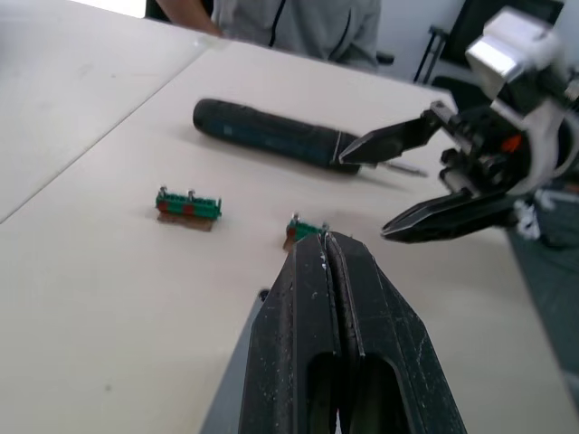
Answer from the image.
Which sits in front relative to the camera, the point at <531, 145> or the point at <548, 343>? Format: JSON
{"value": "point at <531, 145>"}
Which sits in front relative to the camera, the point at <509, 55> or the point at <229, 165>? Format: JSON
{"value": "point at <509, 55>"}
Which sits in front relative to the camera, the point at <508, 94> or the point at <516, 262>? Format: JSON
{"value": "point at <508, 94>"}
does the point at <234, 22> exceed 57 cm in distance from the camera
Format: JSON
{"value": true}
Find the distance between the point at <531, 145> and the point at <548, 343>. I need it in cm. Format: JSON
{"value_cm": 14.4}
What's the straight distance from the point at <229, 165> over to the point at <516, 262>? I need it in cm. Format: JSON
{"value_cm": 27.3}
